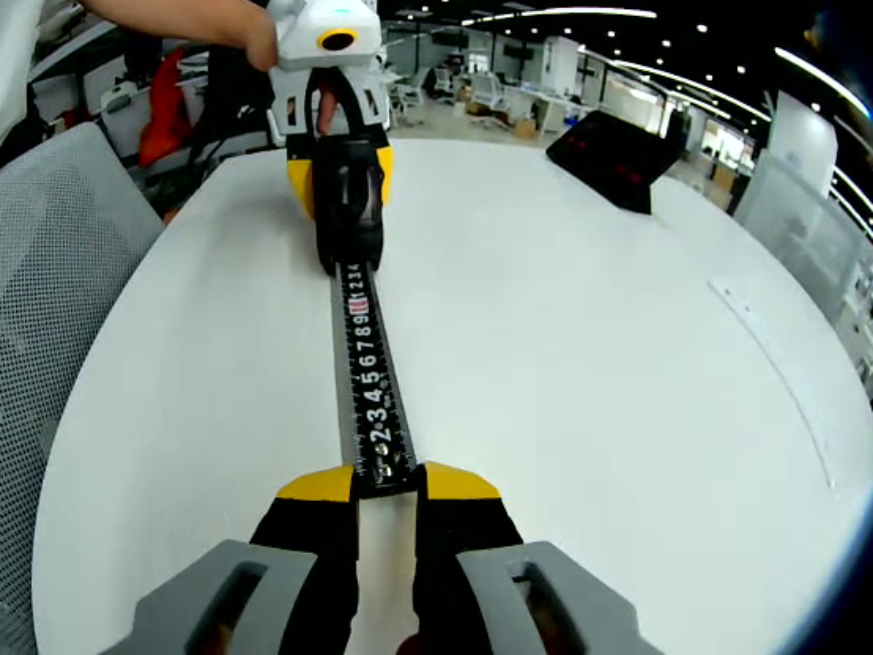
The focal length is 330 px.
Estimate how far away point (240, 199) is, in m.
0.342
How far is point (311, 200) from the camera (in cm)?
23.8
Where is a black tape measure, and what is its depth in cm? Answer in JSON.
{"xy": [382, 443], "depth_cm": 12.3}
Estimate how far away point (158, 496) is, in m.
0.106
